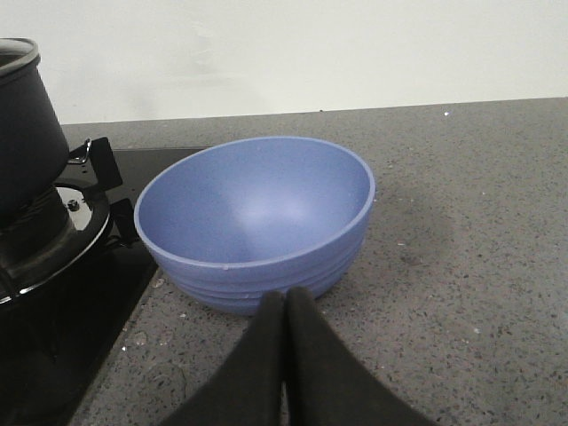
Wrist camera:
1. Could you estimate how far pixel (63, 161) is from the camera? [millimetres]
Around 341 mm
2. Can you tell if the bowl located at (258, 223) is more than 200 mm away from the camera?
Yes
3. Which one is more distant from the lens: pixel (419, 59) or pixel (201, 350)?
Pixel (419, 59)
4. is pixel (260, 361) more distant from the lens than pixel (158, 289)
No
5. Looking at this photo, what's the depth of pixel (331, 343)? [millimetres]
Around 84 mm
